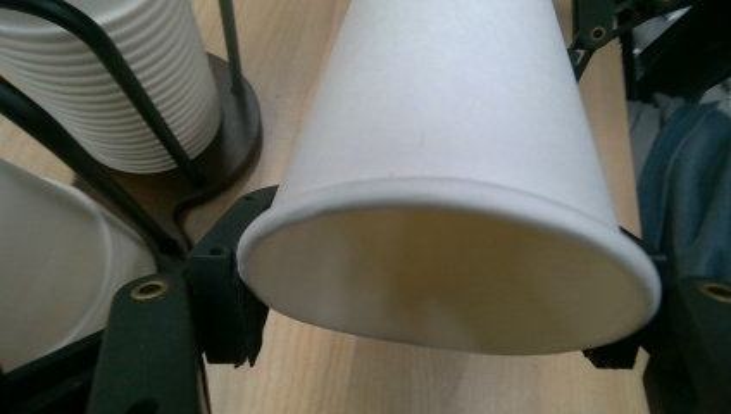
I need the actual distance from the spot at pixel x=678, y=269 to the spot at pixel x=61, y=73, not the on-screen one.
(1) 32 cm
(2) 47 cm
(1) 32 cm
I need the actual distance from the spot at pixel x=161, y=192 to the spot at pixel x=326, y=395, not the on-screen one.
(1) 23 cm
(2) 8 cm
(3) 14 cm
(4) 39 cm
(3) 14 cm
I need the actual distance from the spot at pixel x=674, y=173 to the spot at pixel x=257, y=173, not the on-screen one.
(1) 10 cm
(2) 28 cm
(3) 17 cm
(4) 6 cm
(2) 28 cm
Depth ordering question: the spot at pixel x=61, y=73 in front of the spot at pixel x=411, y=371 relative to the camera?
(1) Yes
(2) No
(1) Yes
